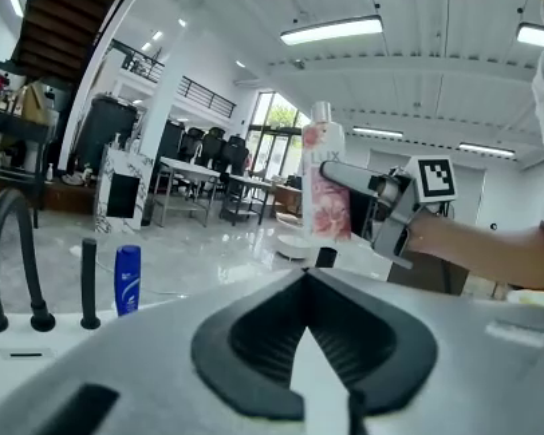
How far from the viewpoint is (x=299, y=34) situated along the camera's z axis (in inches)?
63.01

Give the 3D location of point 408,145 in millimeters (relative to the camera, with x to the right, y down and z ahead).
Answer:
(3319, -1657, 4036)

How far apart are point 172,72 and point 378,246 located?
287.5 cm

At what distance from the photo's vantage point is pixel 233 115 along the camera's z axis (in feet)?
18.471

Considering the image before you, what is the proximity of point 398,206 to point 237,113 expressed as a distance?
6247 millimetres

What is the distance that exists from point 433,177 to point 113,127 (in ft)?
9.478

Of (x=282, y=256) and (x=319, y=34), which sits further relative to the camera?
(x=282, y=256)

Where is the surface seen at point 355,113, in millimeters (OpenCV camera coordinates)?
(1864, -2297, 3840)

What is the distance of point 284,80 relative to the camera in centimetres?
328.7

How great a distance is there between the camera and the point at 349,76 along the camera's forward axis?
8.612 ft

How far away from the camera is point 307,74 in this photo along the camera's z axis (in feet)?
8.587

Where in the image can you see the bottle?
(326,188)

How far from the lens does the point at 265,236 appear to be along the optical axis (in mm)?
3290

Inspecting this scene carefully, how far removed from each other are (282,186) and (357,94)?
8.294ft

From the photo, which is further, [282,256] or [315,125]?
[282,256]

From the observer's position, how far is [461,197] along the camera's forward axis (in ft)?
12.278

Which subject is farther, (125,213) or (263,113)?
(263,113)

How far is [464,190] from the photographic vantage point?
12.109ft
